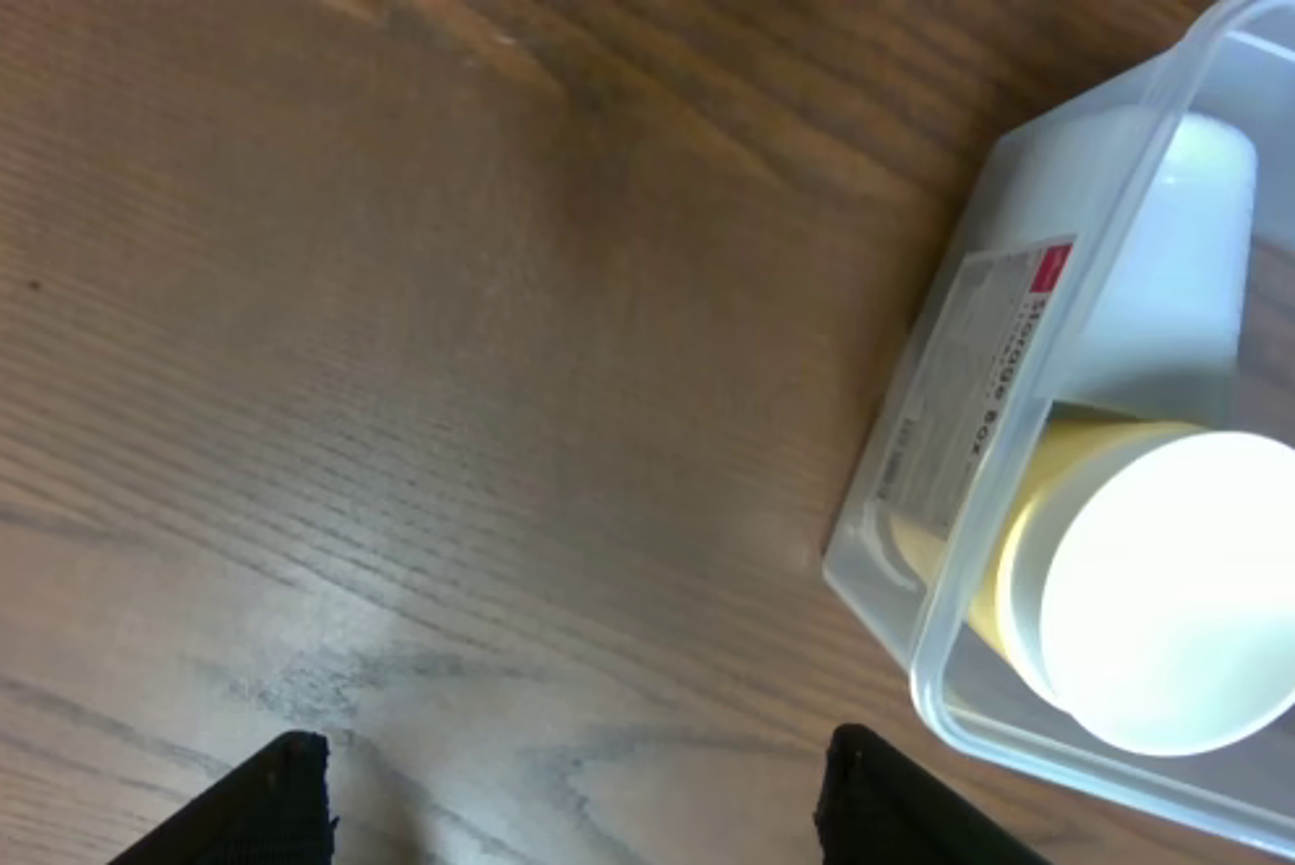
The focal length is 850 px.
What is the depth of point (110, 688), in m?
0.289
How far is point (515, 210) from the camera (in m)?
0.270
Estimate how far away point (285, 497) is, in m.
0.282
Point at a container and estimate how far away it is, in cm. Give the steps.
Position in the image: (1272, 69)
Opposite edges: (1105, 84), (1105, 798)
Span in pixels = 798 - 84 = 714 px
Actual span ≈ 18.3 cm
Distance from the camera = focal length · actual span / span in pixels = 850 · 18.3 / 714 = 21.8 cm
